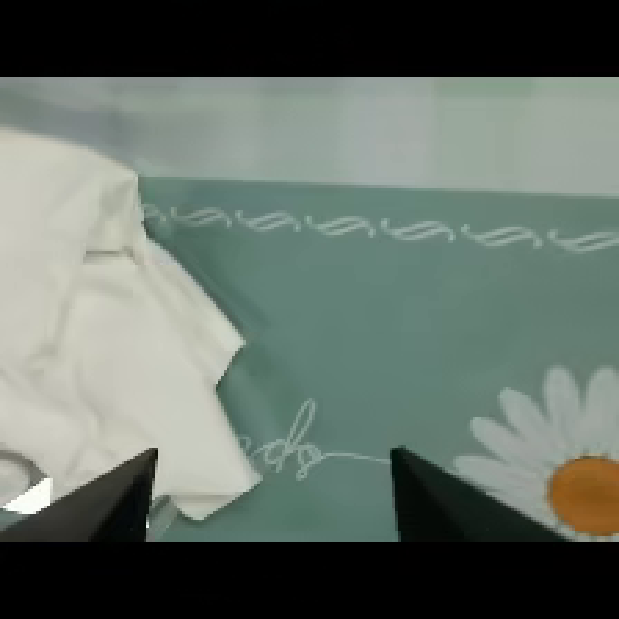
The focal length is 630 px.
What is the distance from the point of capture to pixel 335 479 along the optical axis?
12.39 inches

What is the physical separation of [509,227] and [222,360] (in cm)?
14.7

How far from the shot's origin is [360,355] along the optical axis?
0.300m

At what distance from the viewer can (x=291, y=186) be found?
0.296 metres

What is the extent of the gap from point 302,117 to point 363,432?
0.151 meters

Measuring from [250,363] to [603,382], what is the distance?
159 millimetres

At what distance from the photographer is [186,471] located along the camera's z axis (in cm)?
32.5

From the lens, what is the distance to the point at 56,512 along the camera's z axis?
14.3 centimetres

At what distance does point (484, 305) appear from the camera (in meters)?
0.278

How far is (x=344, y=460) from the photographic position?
31.2cm

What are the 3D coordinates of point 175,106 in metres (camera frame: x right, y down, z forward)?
(-0.045, -0.115, 0.307)

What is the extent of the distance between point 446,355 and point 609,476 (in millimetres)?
85

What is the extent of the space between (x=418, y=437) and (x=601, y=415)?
7.7 cm

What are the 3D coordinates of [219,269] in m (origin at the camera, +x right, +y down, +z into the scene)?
(-0.024, -0.037, 0.315)

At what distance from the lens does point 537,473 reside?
28.3 cm

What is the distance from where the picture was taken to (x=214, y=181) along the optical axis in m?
0.308

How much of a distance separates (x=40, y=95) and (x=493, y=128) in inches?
8.82

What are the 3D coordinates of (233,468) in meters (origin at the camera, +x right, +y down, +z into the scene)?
(-0.018, 0.063, 0.321)
